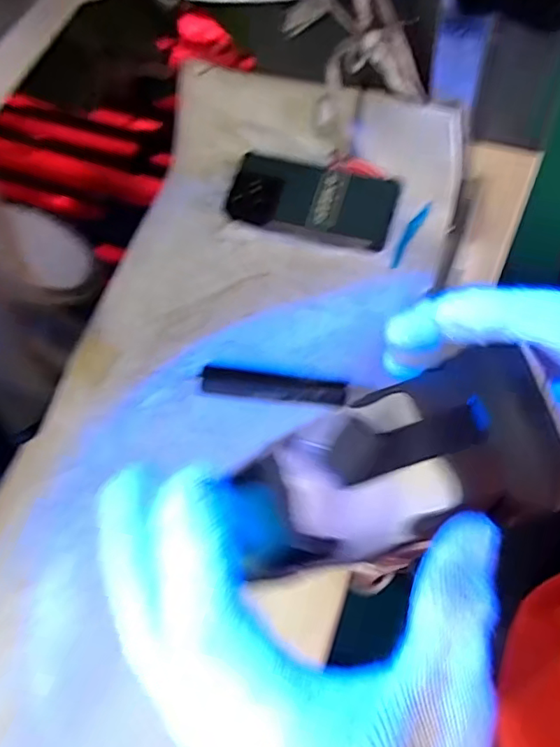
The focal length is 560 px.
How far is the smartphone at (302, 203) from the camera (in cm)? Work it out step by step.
Edges: (232, 182), (393, 217)
Actual size across the line of sight ≈ 16.2 cm
Size in the image = √((393 − 232)² + (217 − 182)²) = 165 px
Depth = focal length × actual size ÷ size in the image = 560 × 16.2 ÷ 165 = 55.0 cm
